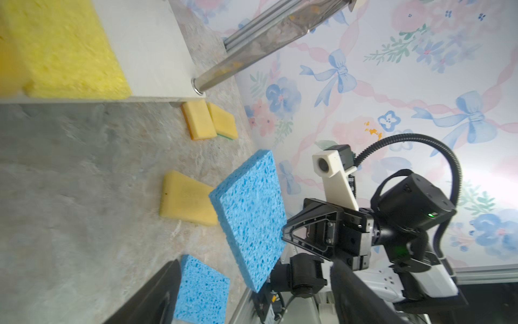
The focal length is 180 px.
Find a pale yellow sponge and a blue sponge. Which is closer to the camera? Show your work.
Pale yellow sponge: pixel (186, 204), depth ≈ 30.2 cm
Blue sponge: pixel (247, 199), depth ≈ 16.4 cm
Comparison: 16.4 < 30.2
Answer: blue sponge
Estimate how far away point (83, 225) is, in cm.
19.5
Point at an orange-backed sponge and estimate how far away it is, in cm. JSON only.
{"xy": [198, 119], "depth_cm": 39.3}
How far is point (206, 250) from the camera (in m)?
0.341
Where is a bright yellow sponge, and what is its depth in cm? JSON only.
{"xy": [224, 120], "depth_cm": 49.3}
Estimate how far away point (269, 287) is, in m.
0.487
